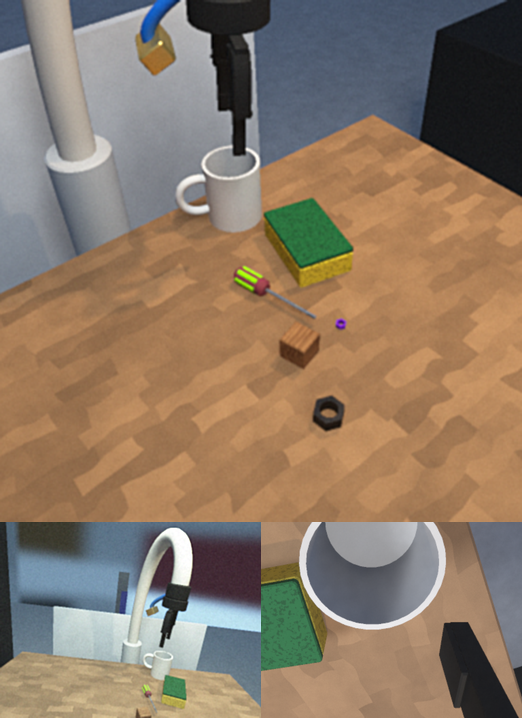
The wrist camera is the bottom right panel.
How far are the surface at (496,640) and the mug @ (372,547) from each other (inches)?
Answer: Around 5.1 inches, point to point.
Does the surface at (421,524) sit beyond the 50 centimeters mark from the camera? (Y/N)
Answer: N
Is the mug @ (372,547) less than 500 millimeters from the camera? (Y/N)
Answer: Y
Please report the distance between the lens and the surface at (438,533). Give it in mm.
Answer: About 137 millimeters.
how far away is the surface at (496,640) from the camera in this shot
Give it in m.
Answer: 0.266 meters from the camera.
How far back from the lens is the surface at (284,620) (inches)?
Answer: Depth: 8.0 inches.
